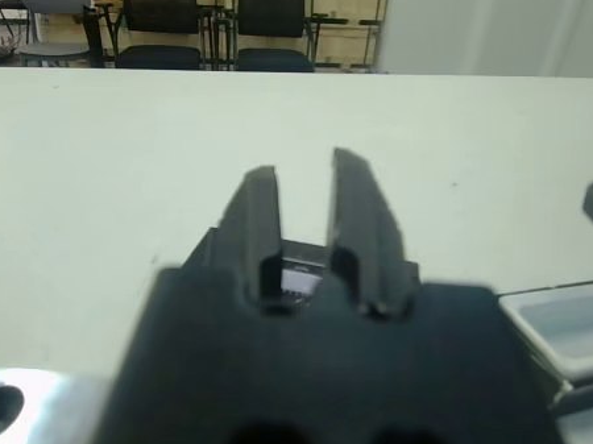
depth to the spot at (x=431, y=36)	219.3 centimeters
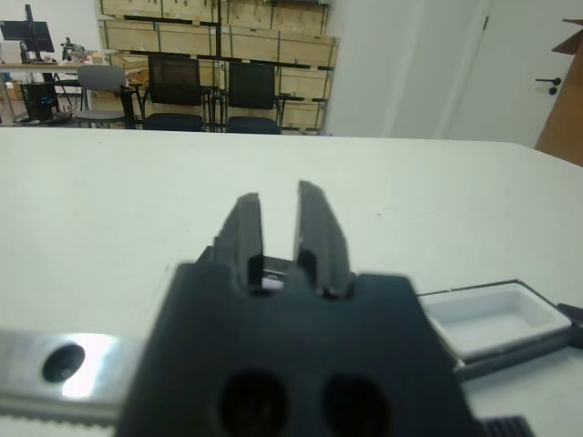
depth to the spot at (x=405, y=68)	200.8 centimeters
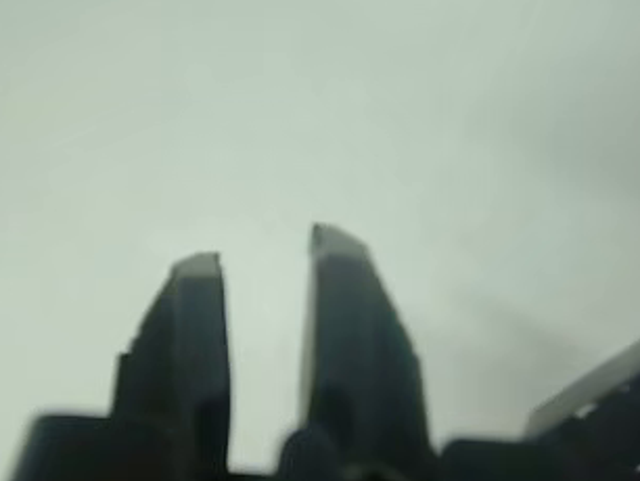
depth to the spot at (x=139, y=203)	20.9 centimeters
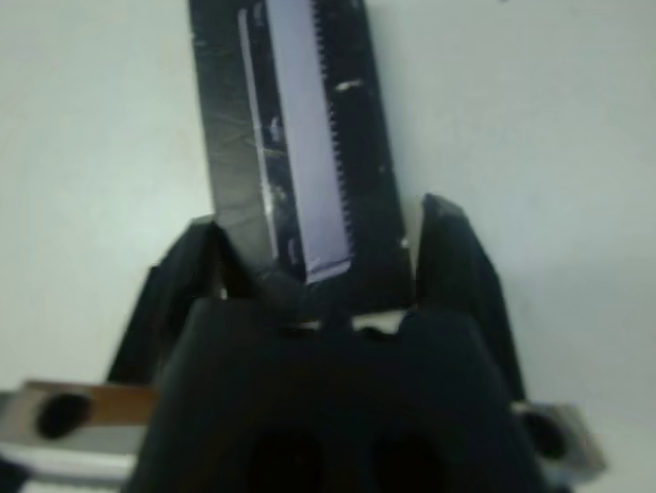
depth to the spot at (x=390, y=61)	10.5 centimeters
